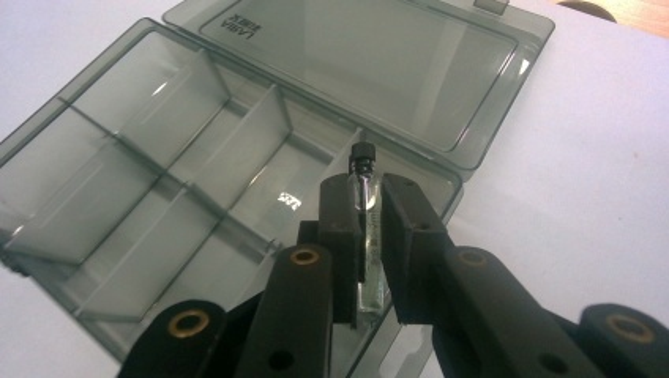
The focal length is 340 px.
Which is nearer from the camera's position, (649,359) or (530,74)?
(649,359)

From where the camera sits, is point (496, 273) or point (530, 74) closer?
point (496, 273)

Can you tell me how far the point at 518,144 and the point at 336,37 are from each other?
0.129m

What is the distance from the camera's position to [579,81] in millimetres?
198

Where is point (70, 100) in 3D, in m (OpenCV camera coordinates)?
(-0.137, -0.046, 0.177)

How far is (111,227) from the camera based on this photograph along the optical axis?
0.184m

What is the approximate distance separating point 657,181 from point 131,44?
289mm

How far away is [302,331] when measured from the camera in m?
0.052

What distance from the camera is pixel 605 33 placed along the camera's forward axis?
8.27 inches

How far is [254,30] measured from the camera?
226mm

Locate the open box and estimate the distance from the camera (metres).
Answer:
[142, 158], 0.175 metres

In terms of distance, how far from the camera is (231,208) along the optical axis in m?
0.183

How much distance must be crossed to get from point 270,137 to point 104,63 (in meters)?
0.099

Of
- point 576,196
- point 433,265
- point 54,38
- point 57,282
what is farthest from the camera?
point 54,38

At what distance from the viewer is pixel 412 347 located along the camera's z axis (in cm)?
15.2

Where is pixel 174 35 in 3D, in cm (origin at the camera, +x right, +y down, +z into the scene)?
(-9.2, -8.8, 19.6)

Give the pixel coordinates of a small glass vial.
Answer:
(368, 229)

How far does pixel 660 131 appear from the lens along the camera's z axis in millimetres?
182

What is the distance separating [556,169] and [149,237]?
19.9cm
